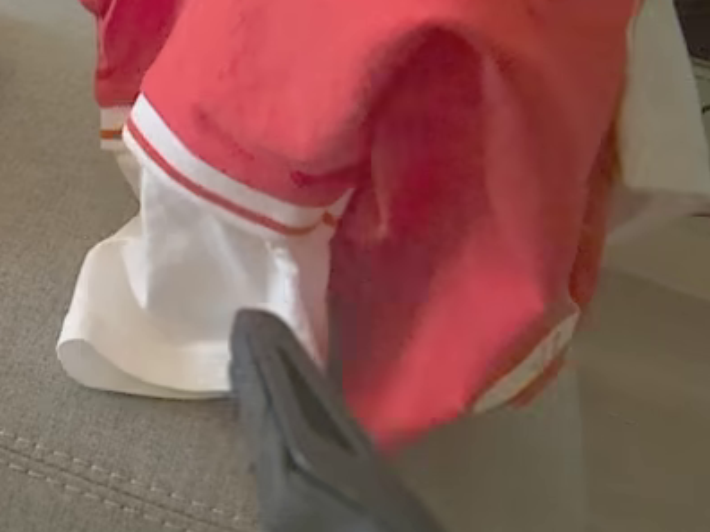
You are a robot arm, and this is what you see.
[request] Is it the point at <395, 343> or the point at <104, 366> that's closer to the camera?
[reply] The point at <395, 343>
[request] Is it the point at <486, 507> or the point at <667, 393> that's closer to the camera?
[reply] The point at <486, 507>
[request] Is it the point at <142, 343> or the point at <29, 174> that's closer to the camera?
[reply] The point at <142, 343>
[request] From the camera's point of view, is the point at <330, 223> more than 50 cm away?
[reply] No
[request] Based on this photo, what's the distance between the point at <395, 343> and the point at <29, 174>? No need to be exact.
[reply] 19 cm
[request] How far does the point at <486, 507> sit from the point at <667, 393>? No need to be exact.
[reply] 75 cm
